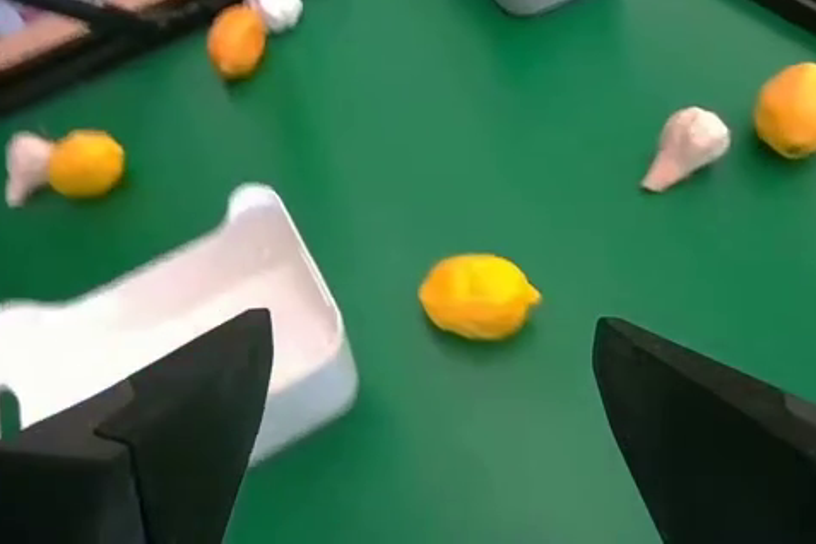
If the garlic bulb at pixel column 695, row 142 and the yellow lemon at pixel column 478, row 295 swapped places, would the garlic bulb end up farther left in the picture? Format: JSON
Answer:
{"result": "yes"}
If the garlic bulb drifted to the right in the image, would it gain clearance from the yellow lemon? Format: JSON
Answer:
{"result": "yes"}
Cropping in from just one edge, from which edge, bottom or top, would the garlic bulb survive longer than the yellow lemon? Format: JSON
Answer:
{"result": "bottom"}
